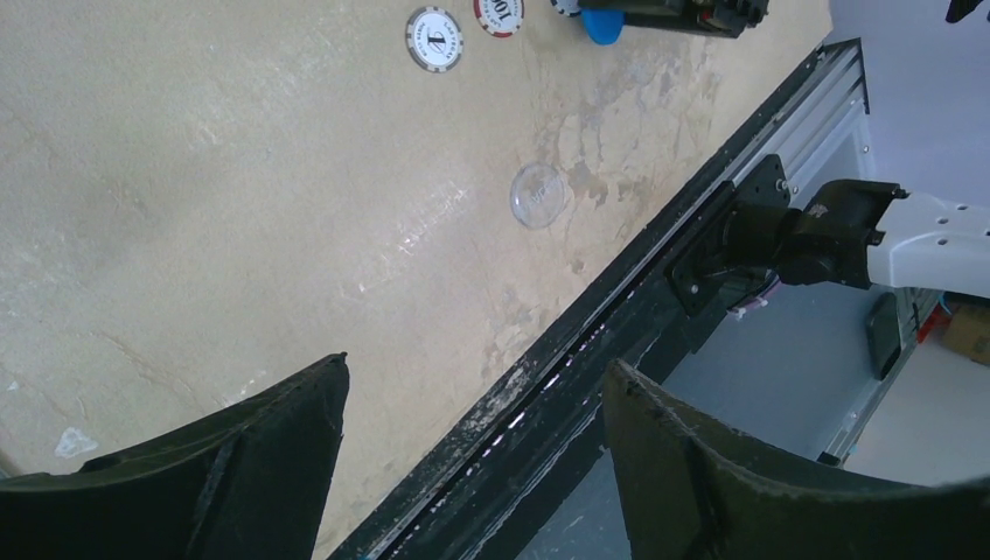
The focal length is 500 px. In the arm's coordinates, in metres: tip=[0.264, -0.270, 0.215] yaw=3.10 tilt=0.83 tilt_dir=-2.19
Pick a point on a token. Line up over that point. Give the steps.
Token: at (434, 40)
Going straight down, the gripper lands at: (321, 273)
Gap right in the picture: about 0.076 m
Gap up in the picture: about 0.150 m
Picture right, in the arm's axes = (cos(yaw), sin(yaw)) = (cos(3.10), sin(3.10)) = (-0.999, 0.042)
Picture up, in the arm's axes = (-sin(yaw), cos(yaw)) = (-0.042, -0.999)
Move = gap right * picture right + gap up * picture up = 0.076 * (-0.999, 0.042) + 0.150 * (-0.042, -0.999) = (-0.082, -0.147) m
Goal = tip + move = (0.264, -0.270) + (-0.082, -0.147) = (0.182, -0.417) m
Distance to move = sqrt((-0.082)^2 + (-0.147)^2) = 0.168 m
Lined up before moving (within 0.02 m)? 0.168 >= 0.02, so no
